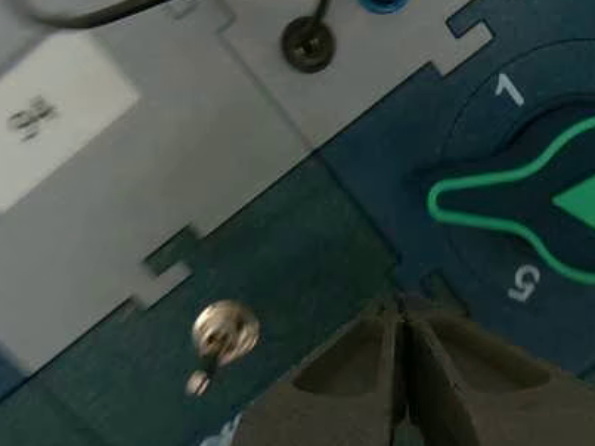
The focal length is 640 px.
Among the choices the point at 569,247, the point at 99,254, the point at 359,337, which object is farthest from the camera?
the point at 99,254

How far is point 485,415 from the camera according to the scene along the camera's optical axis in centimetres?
8.0

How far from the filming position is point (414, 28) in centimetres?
15.8

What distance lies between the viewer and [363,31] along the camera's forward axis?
0.158m

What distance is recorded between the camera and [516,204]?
149 mm

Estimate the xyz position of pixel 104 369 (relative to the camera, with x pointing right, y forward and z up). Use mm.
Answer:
(-53, 185, -41)

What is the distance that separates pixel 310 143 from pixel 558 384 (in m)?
0.097

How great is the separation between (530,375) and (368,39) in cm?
9.9

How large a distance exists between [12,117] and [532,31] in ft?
0.437

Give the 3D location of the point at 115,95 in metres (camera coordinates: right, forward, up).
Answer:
(-0.045, 0.164, 0.032)

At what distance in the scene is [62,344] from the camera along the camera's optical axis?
18.3cm

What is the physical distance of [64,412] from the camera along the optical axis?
0.619 ft

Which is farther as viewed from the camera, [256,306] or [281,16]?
[256,306]

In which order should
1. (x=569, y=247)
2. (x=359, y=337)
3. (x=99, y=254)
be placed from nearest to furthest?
(x=359, y=337) → (x=569, y=247) → (x=99, y=254)

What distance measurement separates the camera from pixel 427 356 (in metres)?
0.107

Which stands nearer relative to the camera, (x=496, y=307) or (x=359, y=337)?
(x=359, y=337)

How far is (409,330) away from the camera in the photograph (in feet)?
0.391

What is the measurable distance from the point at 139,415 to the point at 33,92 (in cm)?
9.3

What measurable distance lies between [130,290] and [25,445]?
0.057 meters

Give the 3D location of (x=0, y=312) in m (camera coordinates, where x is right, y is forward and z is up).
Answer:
(-0.079, 0.180, -0.024)

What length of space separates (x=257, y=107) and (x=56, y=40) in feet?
0.168

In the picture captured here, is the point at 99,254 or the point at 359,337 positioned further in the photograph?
the point at 99,254

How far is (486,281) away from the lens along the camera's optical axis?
0.577 ft
